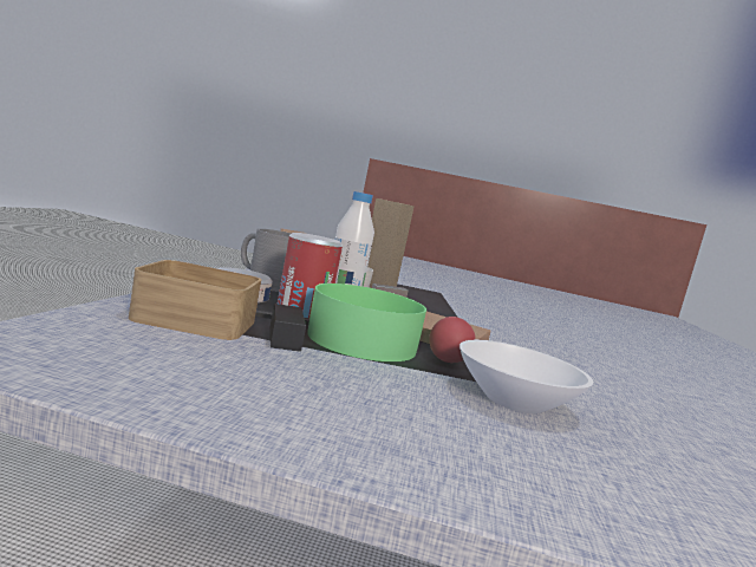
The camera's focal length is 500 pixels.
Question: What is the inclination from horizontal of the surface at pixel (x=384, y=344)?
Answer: 89°

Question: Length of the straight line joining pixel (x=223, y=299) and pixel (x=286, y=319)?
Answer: 69 millimetres

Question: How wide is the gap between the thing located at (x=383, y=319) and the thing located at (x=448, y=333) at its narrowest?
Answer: 10 millimetres

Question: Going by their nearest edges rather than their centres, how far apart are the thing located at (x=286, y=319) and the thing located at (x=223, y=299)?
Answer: 20 millimetres

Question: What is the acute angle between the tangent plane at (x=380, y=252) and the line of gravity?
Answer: 0°

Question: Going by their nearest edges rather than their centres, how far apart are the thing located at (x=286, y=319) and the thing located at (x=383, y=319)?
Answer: 12 millimetres

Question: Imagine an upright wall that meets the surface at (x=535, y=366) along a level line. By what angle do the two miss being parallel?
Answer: 38°

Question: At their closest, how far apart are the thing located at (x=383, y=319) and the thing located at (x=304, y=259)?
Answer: 11 millimetres

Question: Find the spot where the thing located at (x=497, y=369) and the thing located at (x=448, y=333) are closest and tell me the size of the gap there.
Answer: 20 millimetres

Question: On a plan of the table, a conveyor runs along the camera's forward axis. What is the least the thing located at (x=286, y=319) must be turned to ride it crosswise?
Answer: 78°

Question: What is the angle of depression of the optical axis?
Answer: 9°

